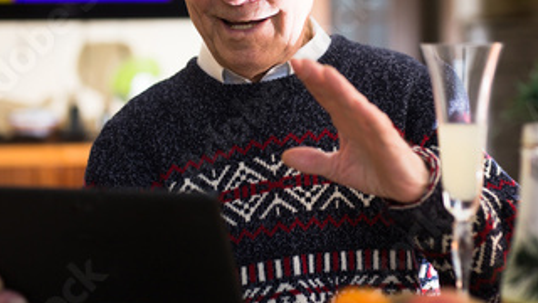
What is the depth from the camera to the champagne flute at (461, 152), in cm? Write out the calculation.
Opposite edges: (461, 43), (467, 292)
Physical span parallel to the image plane ≈ 24.4 cm
Apparent span = √((467 − 461)² + (292 − 43)²) = 249 px
Focal length ≈ 830 px
Distance = focal length × physical span / apparent span = 830 × 24.4 / 249 = 81.3 cm
